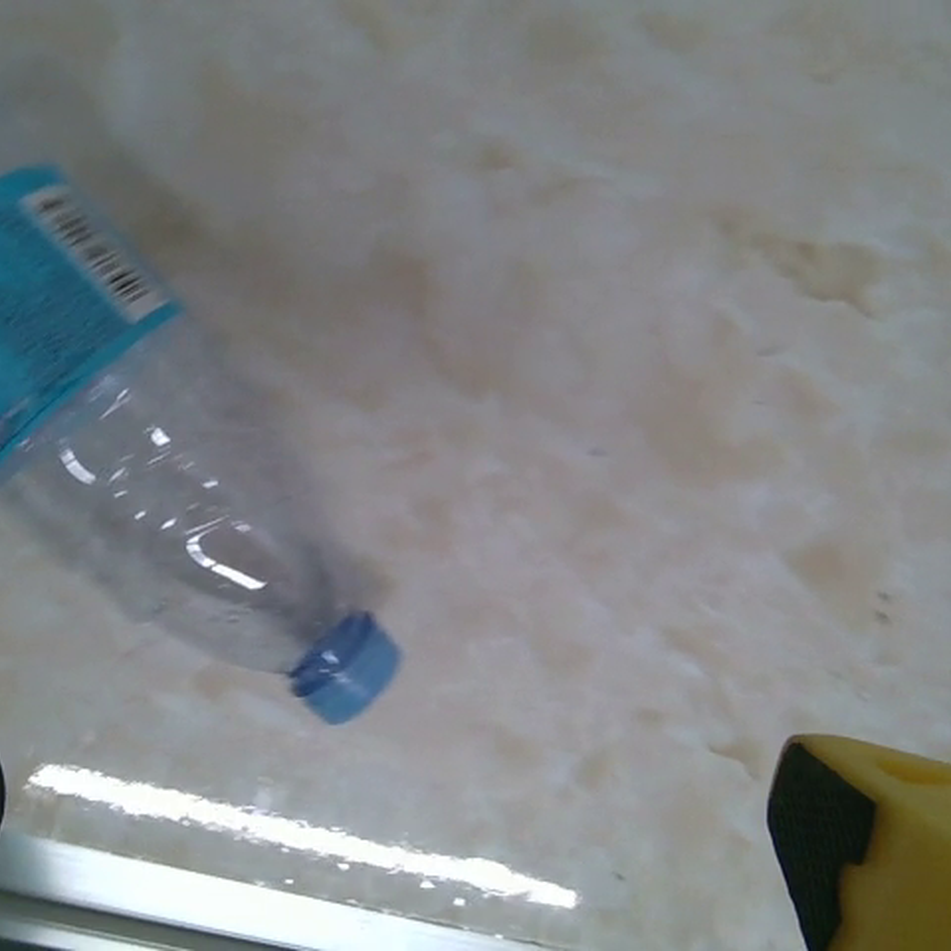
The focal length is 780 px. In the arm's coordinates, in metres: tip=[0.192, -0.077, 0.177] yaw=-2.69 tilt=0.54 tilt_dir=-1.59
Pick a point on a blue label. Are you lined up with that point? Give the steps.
Blue label: pixel (10, 296)
Going straight down, the gripper lands at: (265, 618)
Gap right in the image: about -0.060 m
Gap up in the image: about 0.077 m
Image right, in the arm's axes = (cos(yaw), sin(yaw)) = (cos(-2.69), sin(-2.69)) = (-0.900, -0.436)
Image up, in the arm's axes = (-sin(yaw), cos(yaw)) = (0.436, -0.900)
Move = gap right * image right + gap up * image up = -0.060 * (-0.900, -0.436) + 0.077 * (0.436, -0.900) = (0.088, -0.043) m
Goal = tip + move = (0.192, -0.077) + (0.088, -0.043) = (0.280, -0.120) m
Distance to move = sqrt(0.088^2 + (-0.043)^2) = 0.098 m
Lined up (within 0.02 m)? 0.098 >= 0.02, so no
